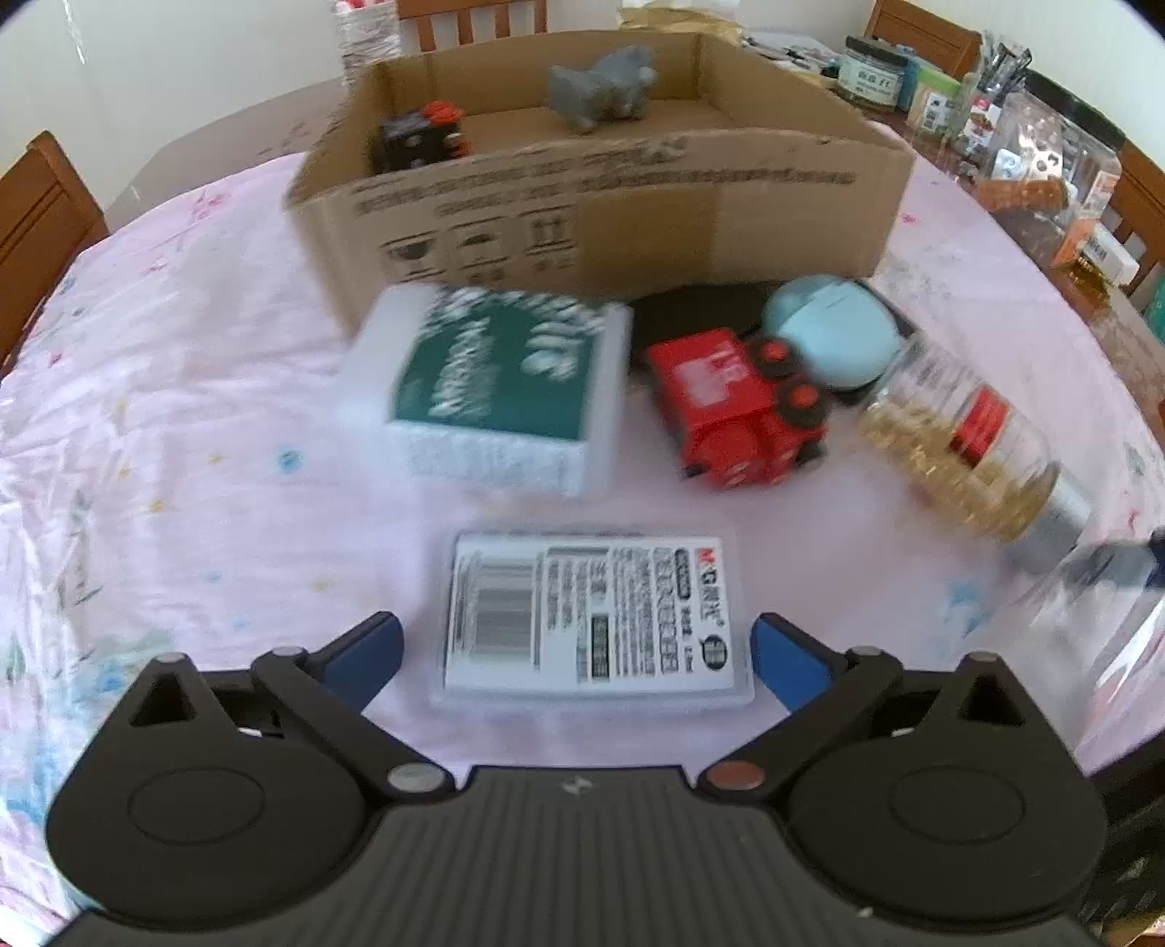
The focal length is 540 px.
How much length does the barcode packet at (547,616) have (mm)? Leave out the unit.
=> 80
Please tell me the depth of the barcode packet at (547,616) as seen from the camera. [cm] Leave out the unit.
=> 14.7
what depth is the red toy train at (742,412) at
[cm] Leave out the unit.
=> 15.7
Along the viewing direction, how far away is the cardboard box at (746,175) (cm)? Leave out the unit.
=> 16.9
